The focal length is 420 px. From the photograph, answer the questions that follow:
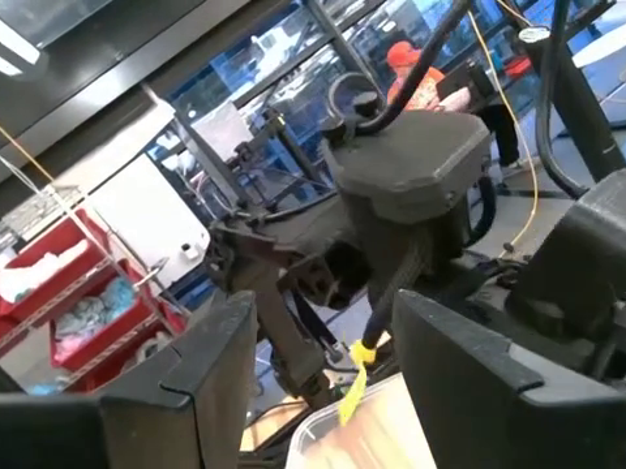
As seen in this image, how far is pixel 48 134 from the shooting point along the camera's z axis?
3.155 m

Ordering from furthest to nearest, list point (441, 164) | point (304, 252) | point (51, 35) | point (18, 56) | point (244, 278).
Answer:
point (51, 35), point (18, 56), point (244, 278), point (304, 252), point (441, 164)

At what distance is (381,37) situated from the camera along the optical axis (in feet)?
12.224

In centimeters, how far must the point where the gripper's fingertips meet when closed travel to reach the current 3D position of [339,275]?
14.8

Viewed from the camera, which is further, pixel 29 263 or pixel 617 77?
pixel 617 77

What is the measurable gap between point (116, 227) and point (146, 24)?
1.640 m

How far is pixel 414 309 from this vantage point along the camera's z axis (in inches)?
3.66

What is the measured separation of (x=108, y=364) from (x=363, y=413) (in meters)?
2.049

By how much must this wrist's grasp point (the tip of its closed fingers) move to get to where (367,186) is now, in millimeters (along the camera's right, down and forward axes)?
(19, -39, 76)

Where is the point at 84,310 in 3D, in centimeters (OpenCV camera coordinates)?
(-127.2, 42.5, 227.0)

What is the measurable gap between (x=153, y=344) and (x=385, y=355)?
1.858m

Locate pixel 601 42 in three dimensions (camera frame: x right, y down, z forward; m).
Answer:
(1.607, -1.072, 2.418)

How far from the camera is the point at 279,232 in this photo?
0.312 metres

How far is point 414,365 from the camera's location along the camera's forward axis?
0.303 ft

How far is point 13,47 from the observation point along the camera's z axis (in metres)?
2.301

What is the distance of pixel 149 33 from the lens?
3.253 m

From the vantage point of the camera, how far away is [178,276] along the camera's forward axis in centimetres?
296.2

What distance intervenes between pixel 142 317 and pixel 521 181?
2.784 meters

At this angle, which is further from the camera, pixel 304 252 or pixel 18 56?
pixel 18 56

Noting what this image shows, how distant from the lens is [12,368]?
2.200 meters

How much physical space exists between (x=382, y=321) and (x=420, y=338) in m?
0.149

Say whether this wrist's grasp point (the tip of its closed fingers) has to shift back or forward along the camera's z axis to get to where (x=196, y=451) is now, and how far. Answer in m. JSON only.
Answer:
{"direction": "back", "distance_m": 0.051}

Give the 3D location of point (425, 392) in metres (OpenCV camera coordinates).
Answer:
(0.023, 0.032, 0.087)

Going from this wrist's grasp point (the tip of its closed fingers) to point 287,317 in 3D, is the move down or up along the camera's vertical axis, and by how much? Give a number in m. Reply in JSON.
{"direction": "down", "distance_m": 0.102}

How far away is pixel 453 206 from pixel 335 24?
386.9 cm

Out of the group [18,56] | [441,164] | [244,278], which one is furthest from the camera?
[18,56]

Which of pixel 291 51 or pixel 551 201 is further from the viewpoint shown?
pixel 291 51
